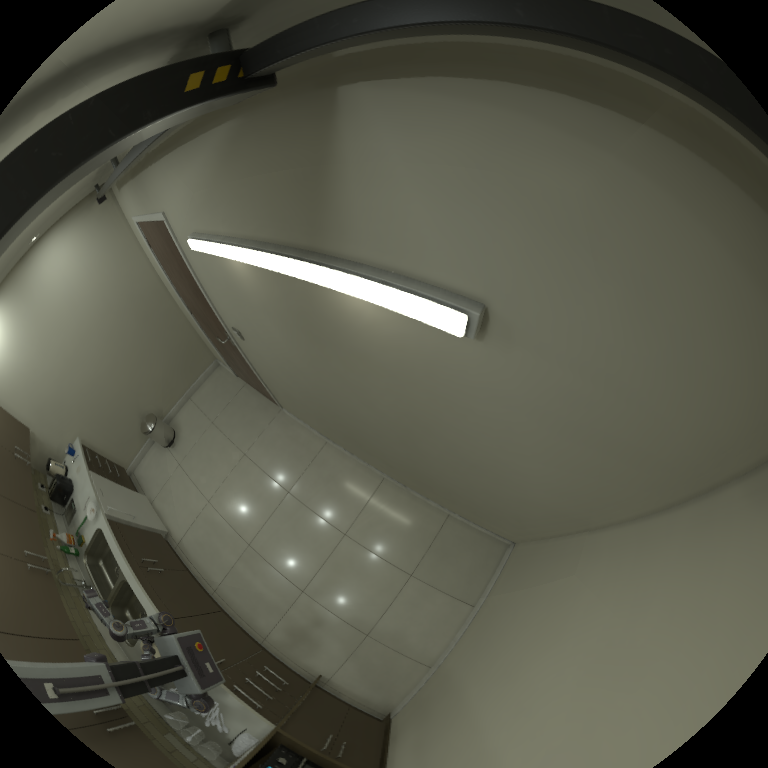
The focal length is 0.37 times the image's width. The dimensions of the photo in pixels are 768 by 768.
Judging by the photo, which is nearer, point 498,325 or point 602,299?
point 602,299

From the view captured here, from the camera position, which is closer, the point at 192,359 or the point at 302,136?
the point at 302,136

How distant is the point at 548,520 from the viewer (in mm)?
1070

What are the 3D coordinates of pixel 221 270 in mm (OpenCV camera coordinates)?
(-709, -495, 1023)

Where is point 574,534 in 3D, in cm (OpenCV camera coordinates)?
(93.3, 73.7, 102.5)

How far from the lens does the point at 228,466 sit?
2321 mm

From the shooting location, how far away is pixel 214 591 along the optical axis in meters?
1.66

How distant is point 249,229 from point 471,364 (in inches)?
29.06

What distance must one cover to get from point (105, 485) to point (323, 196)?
286.4 centimetres

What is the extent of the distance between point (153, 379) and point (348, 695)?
340.5 centimetres

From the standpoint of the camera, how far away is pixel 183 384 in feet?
8.71

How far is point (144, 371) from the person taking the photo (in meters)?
2.14

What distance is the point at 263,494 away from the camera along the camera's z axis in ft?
7.12

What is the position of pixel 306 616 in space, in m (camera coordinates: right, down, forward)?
(-0.594, 1.782, 1.593)

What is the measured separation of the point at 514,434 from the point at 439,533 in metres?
1.56

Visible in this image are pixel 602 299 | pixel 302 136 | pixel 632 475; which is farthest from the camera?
pixel 632 475

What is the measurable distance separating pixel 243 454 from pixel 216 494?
18.92 inches

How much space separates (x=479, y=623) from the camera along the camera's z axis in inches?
51.69

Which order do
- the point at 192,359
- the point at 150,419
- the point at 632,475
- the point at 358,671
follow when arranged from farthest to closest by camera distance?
the point at 192,359 > the point at 150,419 > the point at 358,671 > the point at 632,475

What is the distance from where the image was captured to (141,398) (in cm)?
219.4

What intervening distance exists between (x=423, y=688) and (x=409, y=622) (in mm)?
573

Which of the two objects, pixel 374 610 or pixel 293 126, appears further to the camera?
pixel 374 610

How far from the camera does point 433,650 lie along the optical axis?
1.40 metres
